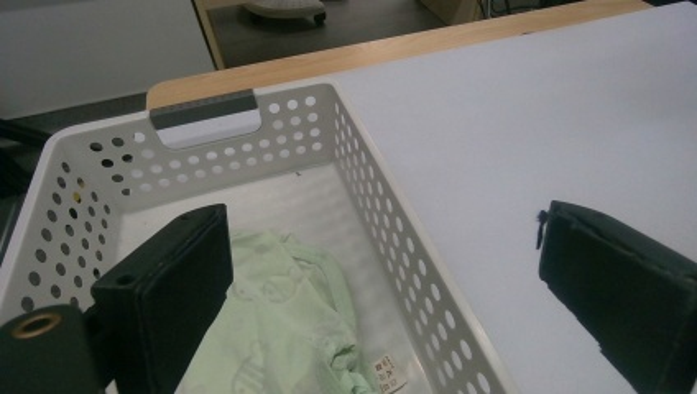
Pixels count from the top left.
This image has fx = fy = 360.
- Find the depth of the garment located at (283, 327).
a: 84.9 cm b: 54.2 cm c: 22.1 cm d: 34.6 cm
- c
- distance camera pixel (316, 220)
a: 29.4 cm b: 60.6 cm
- a
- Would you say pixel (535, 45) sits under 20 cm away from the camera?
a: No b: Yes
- a
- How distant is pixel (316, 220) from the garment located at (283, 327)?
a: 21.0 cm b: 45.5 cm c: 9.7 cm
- c
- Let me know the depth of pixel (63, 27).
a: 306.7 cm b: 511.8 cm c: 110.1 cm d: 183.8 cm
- c
